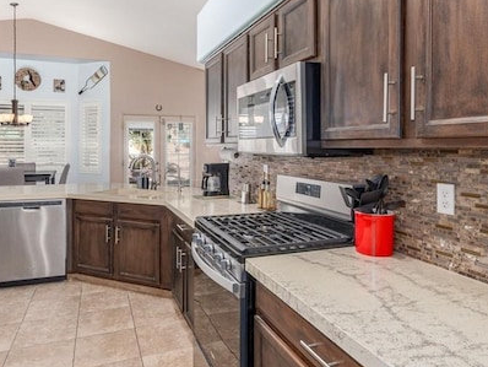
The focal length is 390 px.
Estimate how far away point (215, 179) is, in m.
3.540
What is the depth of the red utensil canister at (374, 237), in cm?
159.6
